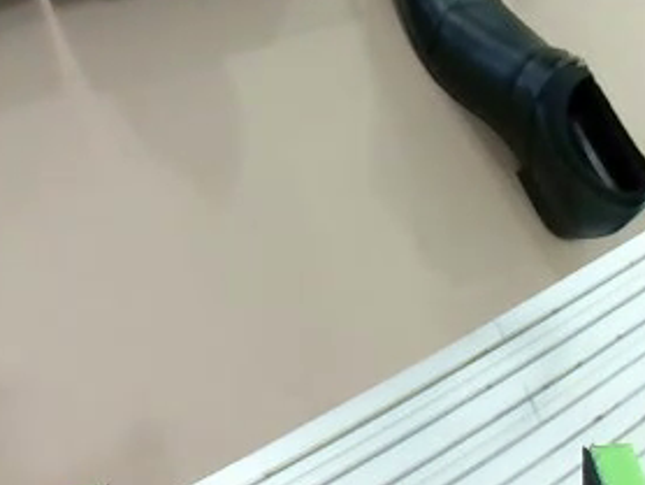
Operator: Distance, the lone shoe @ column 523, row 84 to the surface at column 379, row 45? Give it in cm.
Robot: 12
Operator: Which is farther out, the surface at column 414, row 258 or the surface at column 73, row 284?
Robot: surface at column 414, row 258
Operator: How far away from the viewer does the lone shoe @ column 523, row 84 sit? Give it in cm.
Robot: 58
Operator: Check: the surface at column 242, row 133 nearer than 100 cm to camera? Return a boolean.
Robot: True
